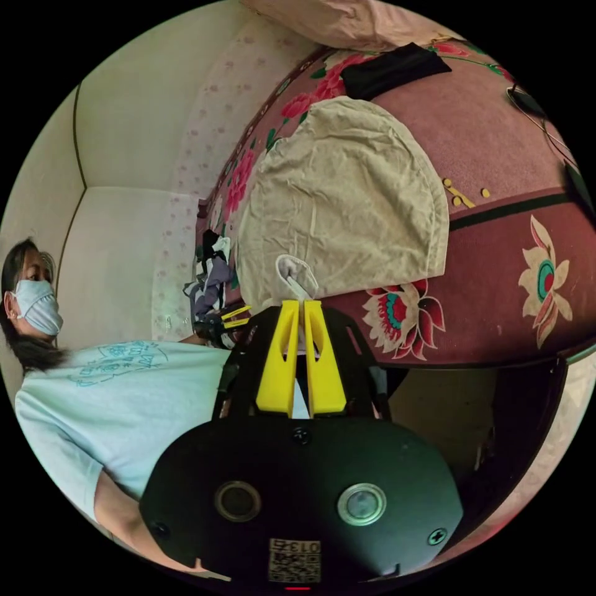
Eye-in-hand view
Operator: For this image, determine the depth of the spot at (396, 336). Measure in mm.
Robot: 252
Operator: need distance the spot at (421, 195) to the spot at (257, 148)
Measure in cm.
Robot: 99.8
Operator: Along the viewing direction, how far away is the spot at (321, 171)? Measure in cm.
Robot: 35.8
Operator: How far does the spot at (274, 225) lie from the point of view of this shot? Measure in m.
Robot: 0.512
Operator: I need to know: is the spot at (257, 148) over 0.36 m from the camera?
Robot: Yes
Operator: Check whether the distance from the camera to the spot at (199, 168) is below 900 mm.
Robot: No
